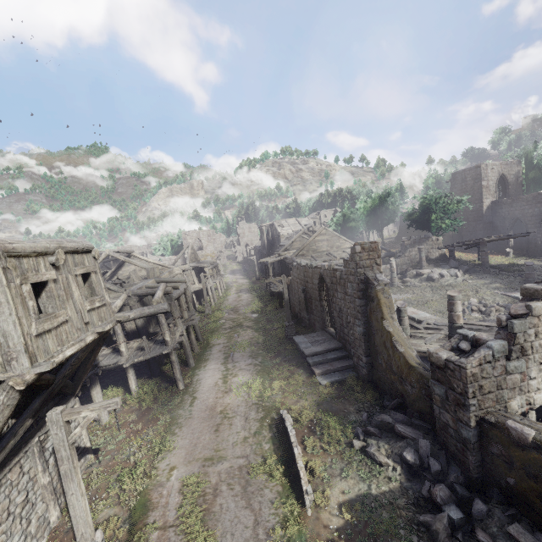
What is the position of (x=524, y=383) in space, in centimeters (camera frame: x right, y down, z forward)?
(782, 346, 836)

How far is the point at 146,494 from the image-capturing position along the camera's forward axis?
9055mm

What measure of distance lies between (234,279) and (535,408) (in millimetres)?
50512

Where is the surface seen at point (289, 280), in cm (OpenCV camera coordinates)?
(179, 96, 2664)

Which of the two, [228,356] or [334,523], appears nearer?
[334,523]

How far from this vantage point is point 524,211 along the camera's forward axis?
95.6ft

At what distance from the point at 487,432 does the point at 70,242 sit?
1352 centimetres

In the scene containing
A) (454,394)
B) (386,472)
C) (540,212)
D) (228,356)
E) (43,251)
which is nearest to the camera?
(43,251)

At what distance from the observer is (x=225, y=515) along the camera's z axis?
8.00 m

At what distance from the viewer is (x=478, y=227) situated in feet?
109

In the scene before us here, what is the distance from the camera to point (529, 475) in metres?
6.55

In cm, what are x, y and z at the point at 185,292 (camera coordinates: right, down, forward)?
(-685, 174, 2181)

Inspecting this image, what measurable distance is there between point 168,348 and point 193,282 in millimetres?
24062

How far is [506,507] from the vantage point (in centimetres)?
705

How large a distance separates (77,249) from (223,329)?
16.4 meters

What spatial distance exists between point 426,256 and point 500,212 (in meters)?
10.9

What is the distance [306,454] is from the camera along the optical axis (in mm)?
9898

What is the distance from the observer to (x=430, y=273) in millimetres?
24891

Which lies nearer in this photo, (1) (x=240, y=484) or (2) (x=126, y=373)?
(1) (x=240, y=484)

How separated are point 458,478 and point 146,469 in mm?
10465

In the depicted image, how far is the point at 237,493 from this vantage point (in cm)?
859

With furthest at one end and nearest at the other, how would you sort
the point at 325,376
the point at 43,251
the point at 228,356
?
1. the point at 228,356
2. the point at 325,376
3. the point at 43,251

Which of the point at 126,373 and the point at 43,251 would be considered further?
the point at 126,373
